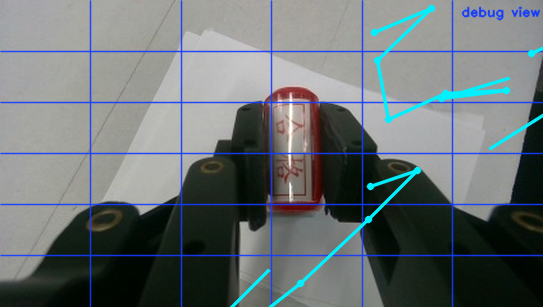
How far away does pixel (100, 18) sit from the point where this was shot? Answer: 154 mm.
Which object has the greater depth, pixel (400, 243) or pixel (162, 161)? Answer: Pixel (162, 161).
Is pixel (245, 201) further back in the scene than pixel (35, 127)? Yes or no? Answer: No.
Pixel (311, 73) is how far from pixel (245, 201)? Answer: 85 mm.
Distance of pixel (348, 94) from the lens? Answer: 143 mm.
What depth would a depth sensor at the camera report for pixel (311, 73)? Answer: 145 mm.
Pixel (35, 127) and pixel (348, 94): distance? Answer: 162 mm.
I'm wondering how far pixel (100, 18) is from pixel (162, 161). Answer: 92 mm.
